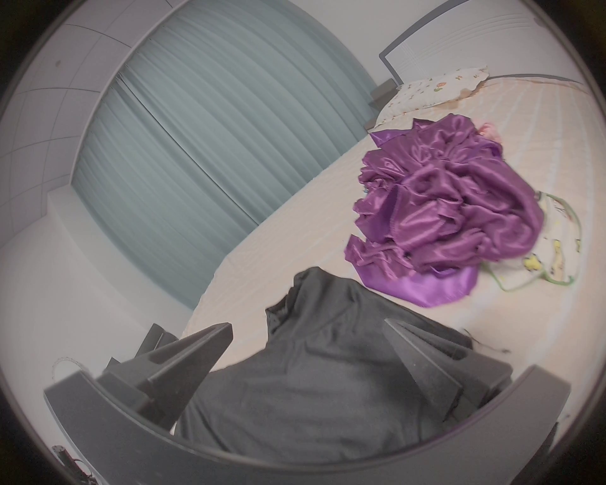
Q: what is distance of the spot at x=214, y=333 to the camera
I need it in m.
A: 0.071 metres
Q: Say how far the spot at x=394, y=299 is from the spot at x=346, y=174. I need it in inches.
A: 23.0 inches
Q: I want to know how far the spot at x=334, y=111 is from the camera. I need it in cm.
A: 117.5 centimetres
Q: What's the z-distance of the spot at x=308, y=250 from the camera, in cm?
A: 39.7 centimetres
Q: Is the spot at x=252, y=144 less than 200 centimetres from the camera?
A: yes
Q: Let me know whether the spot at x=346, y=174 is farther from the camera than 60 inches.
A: no
